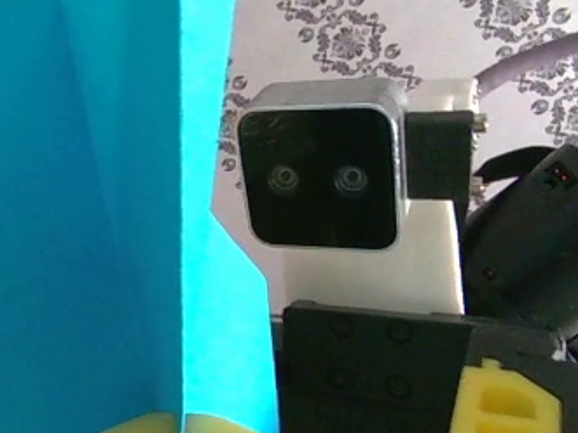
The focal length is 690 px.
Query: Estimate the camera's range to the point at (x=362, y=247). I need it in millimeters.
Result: Around 196 mm.
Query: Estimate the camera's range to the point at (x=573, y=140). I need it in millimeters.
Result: Around 675 mm.
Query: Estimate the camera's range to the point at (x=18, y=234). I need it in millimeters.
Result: Around 112 mm.
